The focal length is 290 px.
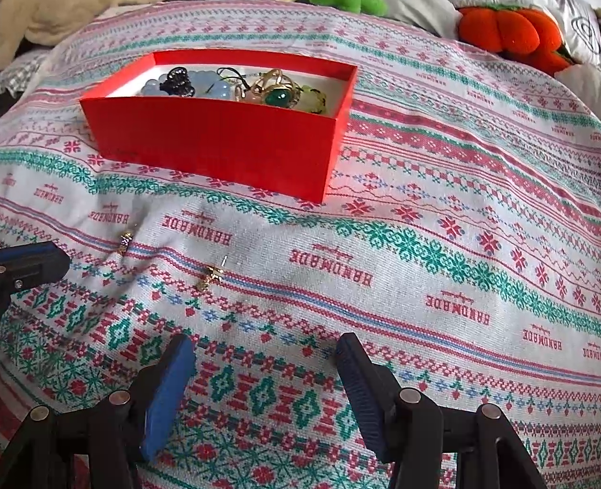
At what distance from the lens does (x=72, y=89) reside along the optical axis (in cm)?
26.8

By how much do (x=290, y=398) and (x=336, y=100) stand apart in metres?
0.171

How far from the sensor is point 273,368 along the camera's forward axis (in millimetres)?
112

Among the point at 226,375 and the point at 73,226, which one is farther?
the point at 73,226

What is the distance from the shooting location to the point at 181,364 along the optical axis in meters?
0.090

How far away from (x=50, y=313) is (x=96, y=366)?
50mm

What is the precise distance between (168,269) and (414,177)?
0.552 feet

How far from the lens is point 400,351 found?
122 millimetres

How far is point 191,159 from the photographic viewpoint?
173mm

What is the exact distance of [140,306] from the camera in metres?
0.121

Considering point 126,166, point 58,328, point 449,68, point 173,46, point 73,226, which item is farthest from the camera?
point 173,46

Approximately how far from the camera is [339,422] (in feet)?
0.321

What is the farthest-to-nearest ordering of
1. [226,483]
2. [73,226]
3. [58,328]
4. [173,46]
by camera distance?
[173,46] > [73,226] > [58,328] > [226,483]

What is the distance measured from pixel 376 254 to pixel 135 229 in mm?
132

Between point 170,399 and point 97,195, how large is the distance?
16.2 centimetres

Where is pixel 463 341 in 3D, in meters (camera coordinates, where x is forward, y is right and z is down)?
(0.124, 0.083, 0.046)

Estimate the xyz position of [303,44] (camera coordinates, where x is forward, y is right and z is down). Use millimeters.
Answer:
(314, 12, -257)

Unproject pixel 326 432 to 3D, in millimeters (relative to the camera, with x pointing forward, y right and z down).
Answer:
(94, 12, 70)

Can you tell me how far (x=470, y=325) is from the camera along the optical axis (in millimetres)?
128

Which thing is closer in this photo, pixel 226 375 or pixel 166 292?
pixel 226 375

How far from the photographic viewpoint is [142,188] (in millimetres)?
161

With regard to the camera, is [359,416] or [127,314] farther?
[127,314]

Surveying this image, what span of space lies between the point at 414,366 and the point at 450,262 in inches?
2.43
